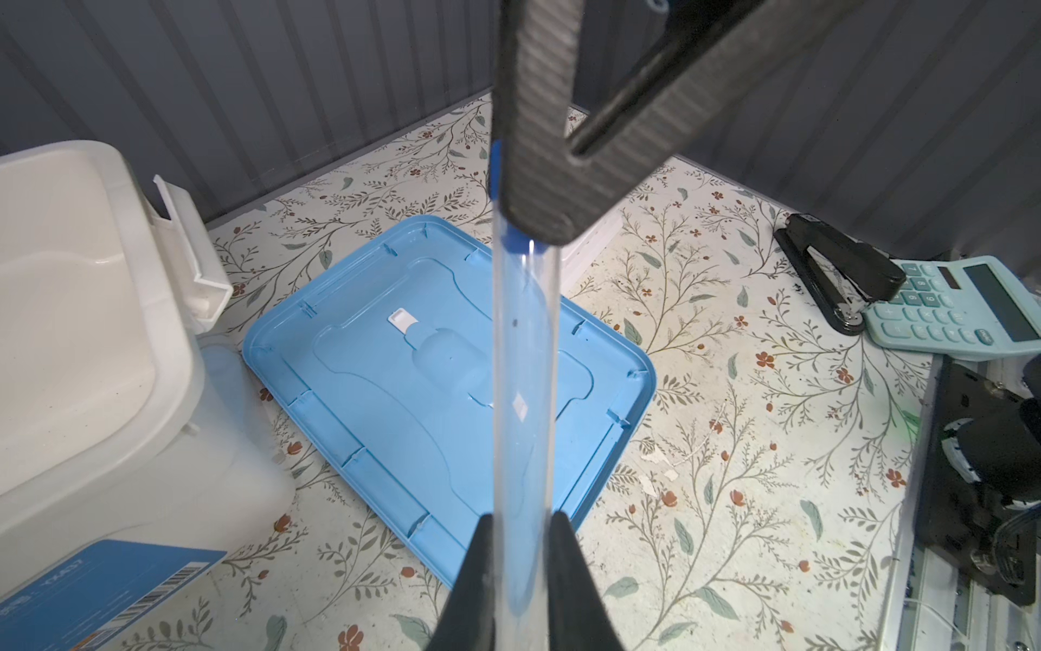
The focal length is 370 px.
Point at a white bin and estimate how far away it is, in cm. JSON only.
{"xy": [99, 383], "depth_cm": 30.6}
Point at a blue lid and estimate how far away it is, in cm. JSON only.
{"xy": [385, 396], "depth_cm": 32.5}
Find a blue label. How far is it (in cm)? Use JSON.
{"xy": [95, 593], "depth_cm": 18.2}
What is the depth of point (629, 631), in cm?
24.8
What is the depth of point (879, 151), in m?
0.48
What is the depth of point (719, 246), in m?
0.46
